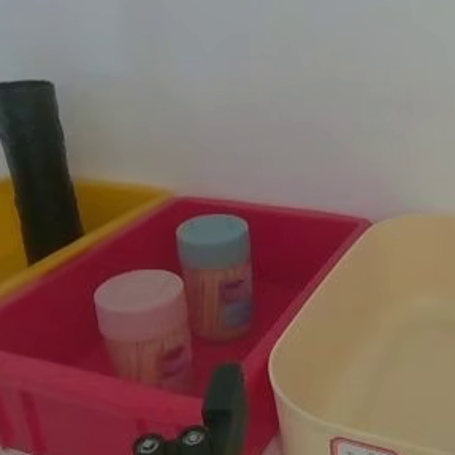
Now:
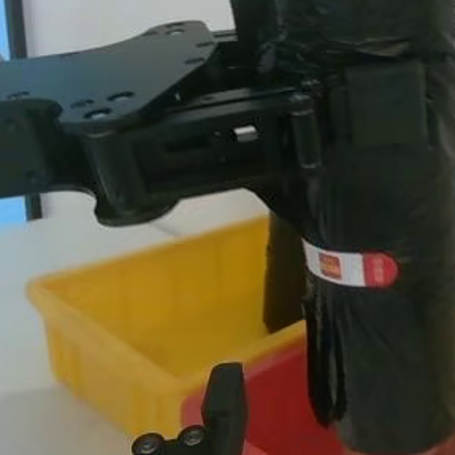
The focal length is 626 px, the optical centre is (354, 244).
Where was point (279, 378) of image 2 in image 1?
[38, 302]
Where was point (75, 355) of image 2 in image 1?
out of view
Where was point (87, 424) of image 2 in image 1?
out of view
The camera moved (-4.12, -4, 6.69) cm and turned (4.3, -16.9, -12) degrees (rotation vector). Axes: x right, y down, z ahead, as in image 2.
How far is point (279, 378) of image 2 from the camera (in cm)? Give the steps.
Same point in image 1: (38, 302)
Lens distortion: small
Corrected for the turn = (38, 302) rotated by (-4.3, 16.9, 12) degrees = (234, 299)
Disparity in y = 299 - 378 = -79 px
Pixels from centre = 299 - 244 = 55 px
Depth = (focal length * move down - pixels from centre * move ahead) / disparity = (626 * (-4) - 55 * 6.69) / (-79) = (-2504 - 367.95) / (-79) = -2871.95 / (-79) = 36.4 cm
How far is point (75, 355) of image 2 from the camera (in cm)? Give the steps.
Same point in image 1: out of view, so can't triangulate
Depth by eye ~ 39.9 cm
